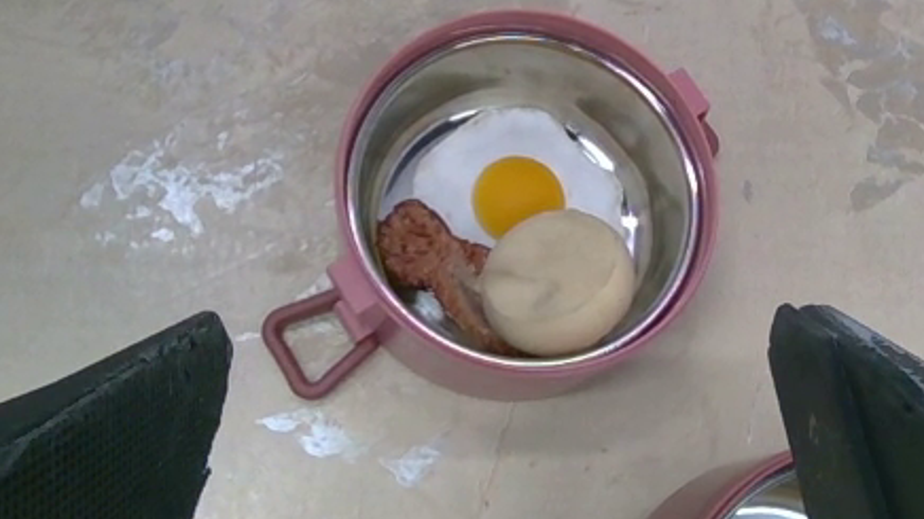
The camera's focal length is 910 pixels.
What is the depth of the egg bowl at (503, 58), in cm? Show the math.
Physical size ≈ 14.3 cm
Opposite edges: (337, 203), (714, 207)
Size in pixels = √((714 - 337)² + (207 - 203)²) = 377 px
Distance = focal length × physical size / size in pixels = 910 × 14.3 / 377 = 34.5 cm
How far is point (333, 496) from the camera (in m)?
0.34
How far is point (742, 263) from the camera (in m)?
0.42
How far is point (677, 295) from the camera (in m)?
0.34
